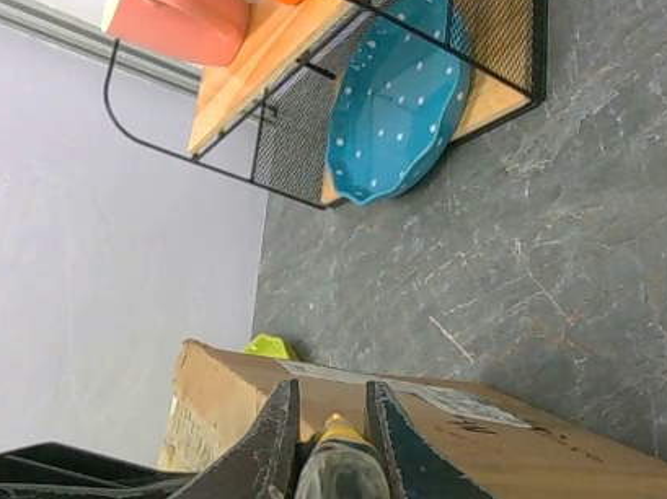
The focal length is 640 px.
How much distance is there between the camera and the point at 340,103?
2.189ft

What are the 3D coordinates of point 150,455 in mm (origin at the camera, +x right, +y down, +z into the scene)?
(-227, 257, 777)

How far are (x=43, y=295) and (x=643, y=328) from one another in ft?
2.165

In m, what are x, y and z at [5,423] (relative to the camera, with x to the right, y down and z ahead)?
(-0.367, 0.195, 0.703)

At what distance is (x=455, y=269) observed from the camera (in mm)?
505

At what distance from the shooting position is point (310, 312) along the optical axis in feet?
2.260

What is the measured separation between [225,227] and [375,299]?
37.9cm

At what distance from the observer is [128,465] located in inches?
9.28

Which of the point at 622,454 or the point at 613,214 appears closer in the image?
the point at 622,454

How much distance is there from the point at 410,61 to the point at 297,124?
0.274 metres

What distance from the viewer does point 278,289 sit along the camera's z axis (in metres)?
0.772

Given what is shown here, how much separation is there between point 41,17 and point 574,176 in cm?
69.6

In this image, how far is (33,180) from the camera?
0.787 m

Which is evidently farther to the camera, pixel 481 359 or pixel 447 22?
pixel 447 22

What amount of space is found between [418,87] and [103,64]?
1.630 feet

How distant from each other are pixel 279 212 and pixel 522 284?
43.7cm

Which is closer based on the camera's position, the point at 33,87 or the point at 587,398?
the point at 587,398

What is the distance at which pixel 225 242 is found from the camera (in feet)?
2.963

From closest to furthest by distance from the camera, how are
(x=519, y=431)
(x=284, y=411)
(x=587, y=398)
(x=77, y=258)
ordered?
(x=284, y=411)
(x=519, y=431)
(x=587, y=398)
(x=77, y=258)

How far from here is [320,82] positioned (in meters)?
0.811

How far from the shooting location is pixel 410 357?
525 millimetres

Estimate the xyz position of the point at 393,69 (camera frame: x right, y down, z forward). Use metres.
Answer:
(0.057, -0.168, 0.613)

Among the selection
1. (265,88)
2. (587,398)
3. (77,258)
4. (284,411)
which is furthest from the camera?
(77,258)
